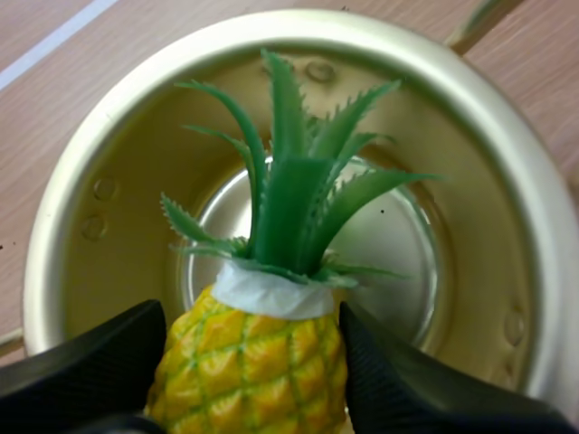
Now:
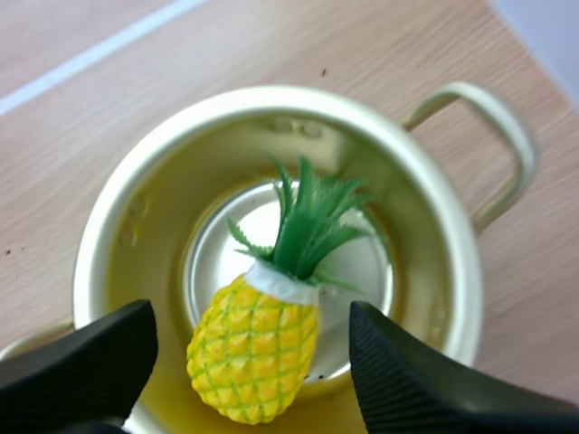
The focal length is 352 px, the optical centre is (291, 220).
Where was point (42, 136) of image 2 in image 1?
[30, 118]
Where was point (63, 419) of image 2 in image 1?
on the gripper
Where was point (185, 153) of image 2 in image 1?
[156, 115]
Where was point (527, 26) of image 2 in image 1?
out of view
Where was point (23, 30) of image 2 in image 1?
[8, 1]
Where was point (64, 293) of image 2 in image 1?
hidden
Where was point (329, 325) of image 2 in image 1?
hidden
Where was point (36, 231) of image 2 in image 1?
[27, 224]
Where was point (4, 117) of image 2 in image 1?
out of view
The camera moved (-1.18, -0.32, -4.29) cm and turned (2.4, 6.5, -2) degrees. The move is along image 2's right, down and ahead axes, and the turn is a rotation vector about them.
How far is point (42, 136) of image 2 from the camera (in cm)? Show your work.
Match in image 1: (30, 118)
Lens distortion: small
Corrected for the turn = (30, 118) rotated by (-2.4, -6.5, 2) degrees = (-30, 114)
Disparity in x = -30 − 42 = -72 px
Pixels from centre = -30 − 291 = -321 px
Depth = (focal length × move right − pixels from centre × move ahead) / disparity = (352 × (-1.18) − (-321) × (-4.29)) / (-72) = (-415.36 − 1377.09) / (-72) = -1792.45 / (-72) = 24.9 cm
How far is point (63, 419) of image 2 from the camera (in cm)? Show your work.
Match in image 1: it moves with the camera, so can't triangulate
Depth by eye ≈ 7.1 cm
